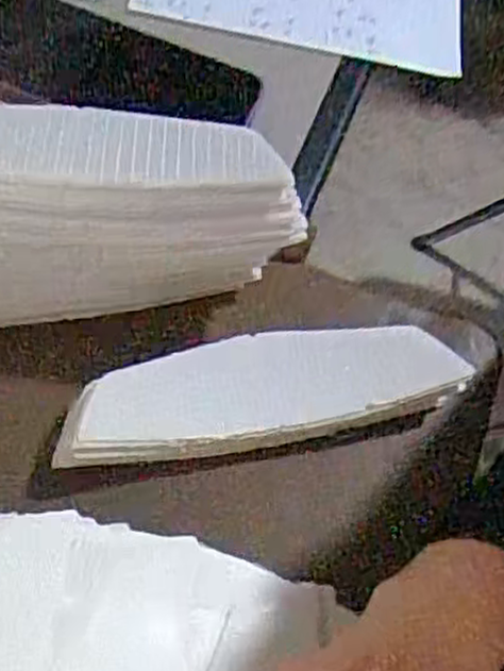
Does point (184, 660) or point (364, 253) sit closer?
point (184, 660)

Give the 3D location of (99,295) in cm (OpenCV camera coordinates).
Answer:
(-7.4, -1.9, 38.4)

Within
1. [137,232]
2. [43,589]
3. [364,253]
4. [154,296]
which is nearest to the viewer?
[43,589]

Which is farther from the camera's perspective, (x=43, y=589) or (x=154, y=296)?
(x=154, y=296)

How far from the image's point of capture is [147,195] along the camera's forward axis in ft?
1.12

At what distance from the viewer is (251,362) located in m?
0.38

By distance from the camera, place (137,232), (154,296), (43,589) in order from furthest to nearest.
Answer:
(154,296), (137,232), (43,589)

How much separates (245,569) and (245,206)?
151 mm

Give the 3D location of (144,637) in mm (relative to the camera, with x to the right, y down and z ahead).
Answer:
(-40, 113, 288)

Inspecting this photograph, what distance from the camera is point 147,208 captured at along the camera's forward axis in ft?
1.13

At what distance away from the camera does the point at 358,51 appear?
525 mm

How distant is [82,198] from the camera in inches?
13.44

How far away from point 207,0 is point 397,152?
1095 mm

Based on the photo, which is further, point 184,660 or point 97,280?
point 97,280

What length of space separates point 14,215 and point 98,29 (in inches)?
6.71

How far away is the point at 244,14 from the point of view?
527 mm

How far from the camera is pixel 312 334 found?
0.39 meters

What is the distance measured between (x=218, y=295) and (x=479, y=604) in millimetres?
192

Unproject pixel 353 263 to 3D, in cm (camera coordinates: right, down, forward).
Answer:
(19.4, -13.6, 167.3)

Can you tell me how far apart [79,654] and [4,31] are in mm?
334

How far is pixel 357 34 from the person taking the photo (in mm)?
527

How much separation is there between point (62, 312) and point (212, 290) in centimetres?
7.5

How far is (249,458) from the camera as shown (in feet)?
1.22
